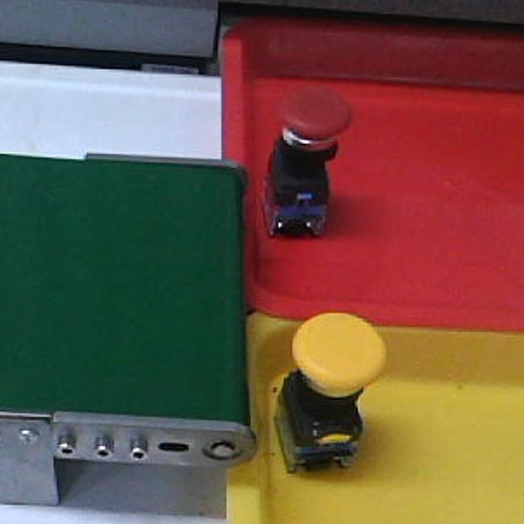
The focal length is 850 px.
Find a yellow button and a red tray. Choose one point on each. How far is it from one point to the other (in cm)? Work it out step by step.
Yellow button: at (339, 353), depth ≈ 34.1 cm
Red tray: at (521, 175), depth ≈ 52.1 cm
Offset across the image ≈ 18.9 cm
Depth offset = 52.1 - 34.1 = 18.0 cm
Total distance = √(offset across the image² + depth offset²) = √(18.9² + 18.0²) = 26.1 cm
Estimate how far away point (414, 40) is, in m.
0.545
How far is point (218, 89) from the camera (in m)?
0.565
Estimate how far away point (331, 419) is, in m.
0.363
